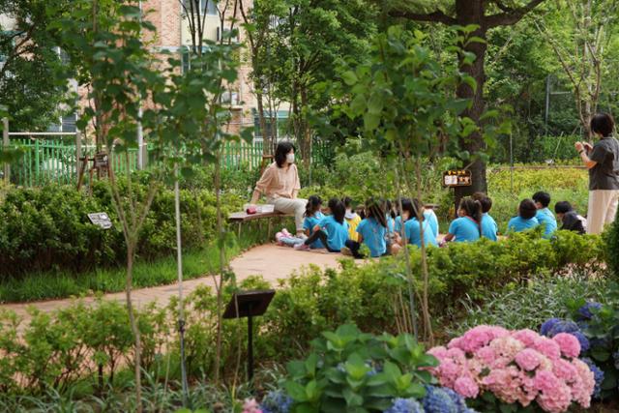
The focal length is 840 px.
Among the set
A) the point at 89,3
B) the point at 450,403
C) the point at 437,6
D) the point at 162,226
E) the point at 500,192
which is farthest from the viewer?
the point at 500,192

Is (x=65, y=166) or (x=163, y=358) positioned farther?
(x=65, y=166)

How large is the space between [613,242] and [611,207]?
414 cm

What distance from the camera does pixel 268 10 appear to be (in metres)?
19.9

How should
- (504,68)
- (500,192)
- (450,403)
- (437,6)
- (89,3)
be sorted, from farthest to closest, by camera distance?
1. (504,68)
2. (500,192)
3. (437,6)
4. (89,3)
5. (450,403)

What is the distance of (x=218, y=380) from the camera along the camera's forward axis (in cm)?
440

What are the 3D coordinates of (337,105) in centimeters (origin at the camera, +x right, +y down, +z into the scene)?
(16, -59, 491)

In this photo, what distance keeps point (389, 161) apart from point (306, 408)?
1.82 m

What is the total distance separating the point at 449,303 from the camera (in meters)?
6.30

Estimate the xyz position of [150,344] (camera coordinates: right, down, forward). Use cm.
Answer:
(-88, 76, 464)

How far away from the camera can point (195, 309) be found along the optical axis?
510cm

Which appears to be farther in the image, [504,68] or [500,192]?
[504,68]

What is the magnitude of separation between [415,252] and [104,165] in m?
9.28

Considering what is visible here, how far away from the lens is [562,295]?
597cm

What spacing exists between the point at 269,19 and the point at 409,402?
1832 centimetres

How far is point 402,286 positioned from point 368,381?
1937mm

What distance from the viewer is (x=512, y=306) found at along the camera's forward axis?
596cm

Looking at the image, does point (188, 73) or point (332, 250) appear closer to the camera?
point (188, 73)

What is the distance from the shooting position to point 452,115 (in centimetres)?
461

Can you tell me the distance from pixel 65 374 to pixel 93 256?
14.5 feet

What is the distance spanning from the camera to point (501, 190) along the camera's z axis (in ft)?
63.0

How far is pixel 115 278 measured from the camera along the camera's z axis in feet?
27.9

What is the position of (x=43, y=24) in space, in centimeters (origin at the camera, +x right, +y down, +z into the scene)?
(-664, -453, 2092)
